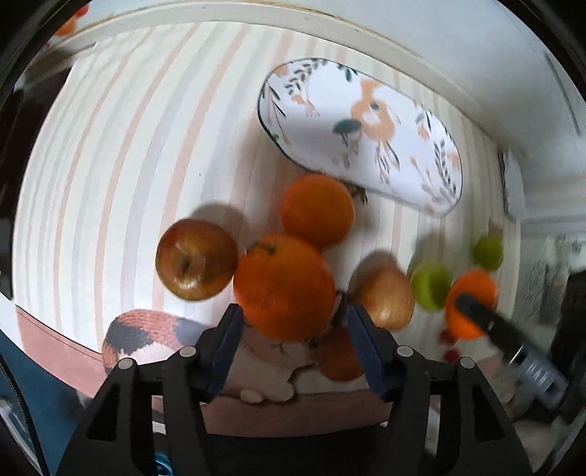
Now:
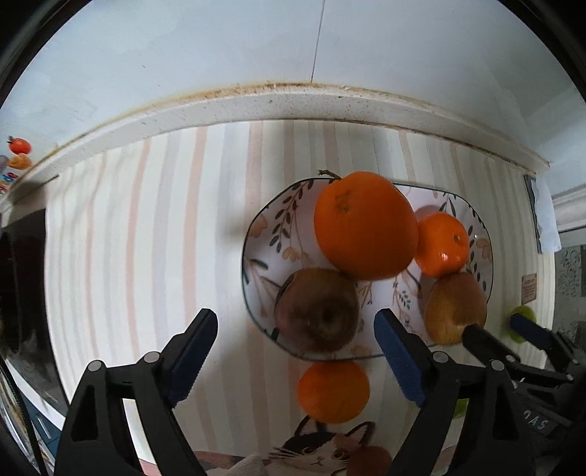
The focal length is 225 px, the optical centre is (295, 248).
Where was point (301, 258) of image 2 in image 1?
[306, 104]
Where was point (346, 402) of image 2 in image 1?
[335, 206]
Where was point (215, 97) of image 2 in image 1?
[268, 4]
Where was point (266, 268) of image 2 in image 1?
[278, 99]
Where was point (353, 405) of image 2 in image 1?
[341, 215]
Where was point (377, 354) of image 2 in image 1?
[362, 188]
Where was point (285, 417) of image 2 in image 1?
hidden
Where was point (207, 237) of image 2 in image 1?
[232, 80]
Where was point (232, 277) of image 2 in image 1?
[244, 107]
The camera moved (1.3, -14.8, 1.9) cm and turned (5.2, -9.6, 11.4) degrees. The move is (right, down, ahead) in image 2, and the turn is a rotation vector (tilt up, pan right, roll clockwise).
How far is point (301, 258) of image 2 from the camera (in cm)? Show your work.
In image 1: (306, 104)
Lens distortion: too large to triangulate
Depth by eye ~ 19.9 cm
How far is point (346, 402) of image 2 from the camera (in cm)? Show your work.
In image 1: (335, 206)
Lens distortion: too large to triangulate
Depth by eye ~ 14.5 cm
